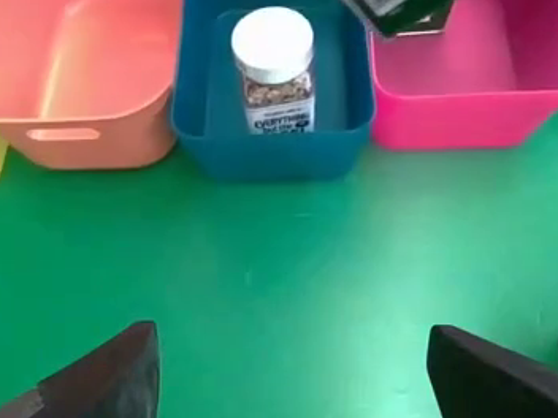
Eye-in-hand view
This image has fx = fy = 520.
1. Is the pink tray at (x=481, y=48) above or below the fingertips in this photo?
above
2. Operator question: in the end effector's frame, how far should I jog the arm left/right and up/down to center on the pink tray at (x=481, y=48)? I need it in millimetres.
right: 172 / up: 68
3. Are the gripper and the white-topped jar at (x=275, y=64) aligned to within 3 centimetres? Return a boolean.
false
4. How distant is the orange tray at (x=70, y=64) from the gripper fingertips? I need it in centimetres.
40.4
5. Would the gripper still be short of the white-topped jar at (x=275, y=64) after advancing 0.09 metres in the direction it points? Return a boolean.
true
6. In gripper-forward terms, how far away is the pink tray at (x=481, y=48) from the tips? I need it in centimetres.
33.7
